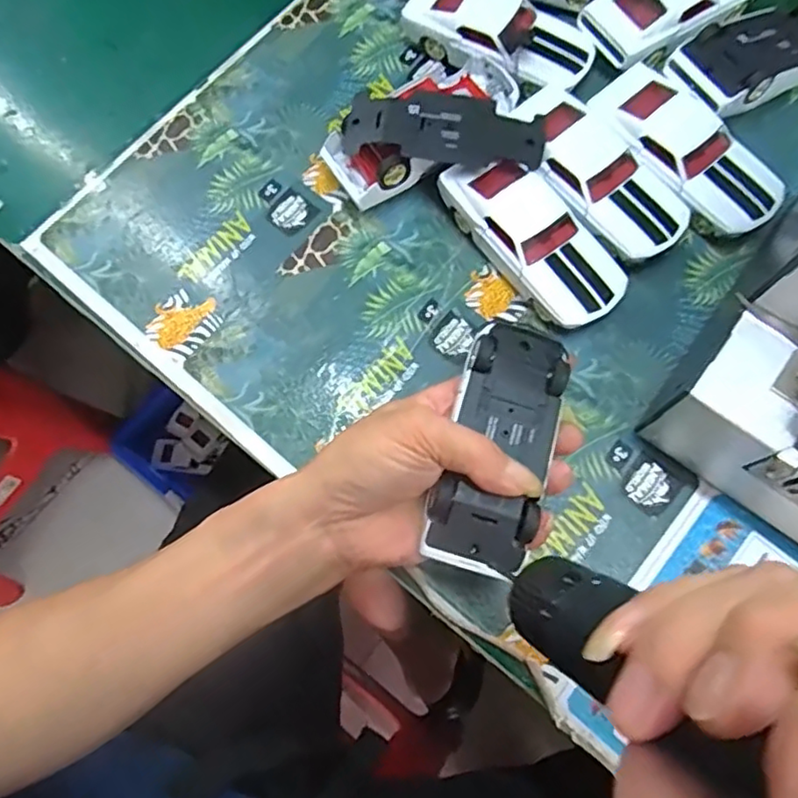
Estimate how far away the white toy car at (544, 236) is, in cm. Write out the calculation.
Edge pixels: (457, 166), (599, 319)
Actual span ~ 12.7 cm
Apparent span = sqrt((599 - 457)**2 + (319 - 166)**2) = 209 px
Focal length ~ 620 px
Depth = focal length * actual span / apparent span = 620 * 12.7 / 209 = 37.7 cm
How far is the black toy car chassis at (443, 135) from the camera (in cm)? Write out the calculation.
Edge pixels: (344, 118), (545, 143)
Actual span ~ 12.5 cm
Apparent span = sqrt((545 - 344)**2 + (143 - 118)**2) = 203 px
Depth = focal length * actual span / apparent span = 620 * 12.5 / 203 = 38.2 cm
